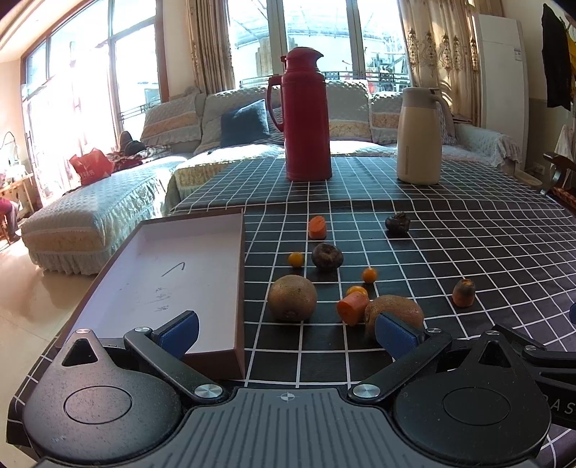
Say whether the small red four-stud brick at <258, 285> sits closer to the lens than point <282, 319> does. not in this picture
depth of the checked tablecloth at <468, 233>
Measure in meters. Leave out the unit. 0.416
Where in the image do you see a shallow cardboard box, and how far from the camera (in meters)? <162, 274>, 0.364 m
